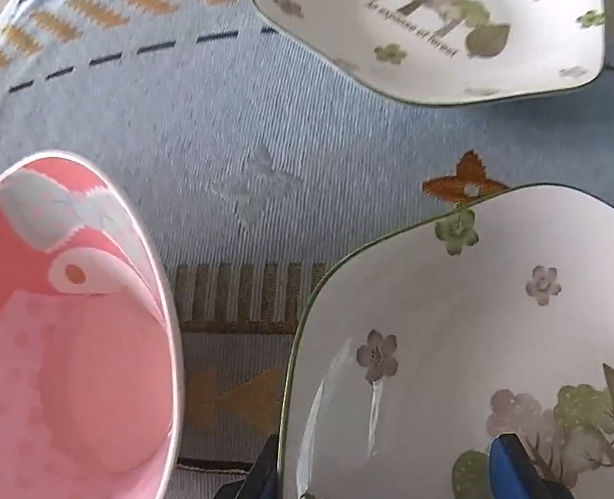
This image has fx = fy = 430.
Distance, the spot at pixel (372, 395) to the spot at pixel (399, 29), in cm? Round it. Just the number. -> 20
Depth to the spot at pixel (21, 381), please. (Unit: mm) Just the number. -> 173
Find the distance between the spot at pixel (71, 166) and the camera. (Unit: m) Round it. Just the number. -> 0.13
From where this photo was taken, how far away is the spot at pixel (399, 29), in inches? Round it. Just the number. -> 9
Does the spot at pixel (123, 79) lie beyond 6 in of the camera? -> Yep.
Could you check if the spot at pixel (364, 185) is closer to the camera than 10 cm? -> Nope.
